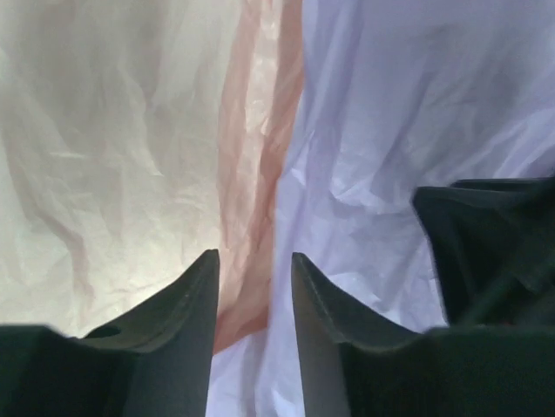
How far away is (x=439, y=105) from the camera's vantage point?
22.1cm

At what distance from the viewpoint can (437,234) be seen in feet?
0.61

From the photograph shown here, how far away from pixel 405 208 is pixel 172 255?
5.53 inches

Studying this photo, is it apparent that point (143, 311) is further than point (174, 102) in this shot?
No

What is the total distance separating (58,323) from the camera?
20.1 cm

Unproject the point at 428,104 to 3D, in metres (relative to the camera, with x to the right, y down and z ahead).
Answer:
(0.087, -0.060, 0.219)

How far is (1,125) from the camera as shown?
0.17m

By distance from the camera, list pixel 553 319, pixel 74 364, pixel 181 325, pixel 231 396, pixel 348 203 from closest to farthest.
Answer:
pixel 74 364 < pixel 181 325 < pixel 553 319 < pixel 348 203 < pixel 231 396

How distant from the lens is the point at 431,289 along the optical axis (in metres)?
0.24

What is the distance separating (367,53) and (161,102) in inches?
4.40

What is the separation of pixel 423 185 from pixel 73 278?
0.680 ft

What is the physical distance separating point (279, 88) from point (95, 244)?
12.8 cm

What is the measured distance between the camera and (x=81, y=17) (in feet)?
0.55

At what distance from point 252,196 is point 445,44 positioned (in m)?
0.14

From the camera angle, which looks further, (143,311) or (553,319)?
(553,319)

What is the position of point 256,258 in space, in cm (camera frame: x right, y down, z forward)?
(-1.2, 2.9, 21.6)

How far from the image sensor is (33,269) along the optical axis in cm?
19.0

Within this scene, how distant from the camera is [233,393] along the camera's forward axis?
0.24 metres

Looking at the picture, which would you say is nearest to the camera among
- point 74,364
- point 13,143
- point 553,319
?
point 74,364

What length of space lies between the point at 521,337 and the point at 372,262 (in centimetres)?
20.7

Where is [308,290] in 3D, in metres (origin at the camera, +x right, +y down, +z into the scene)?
(0.008, 0.022, 0.102)

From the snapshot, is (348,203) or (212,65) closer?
(212,65)

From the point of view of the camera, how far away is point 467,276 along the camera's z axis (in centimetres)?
16.0
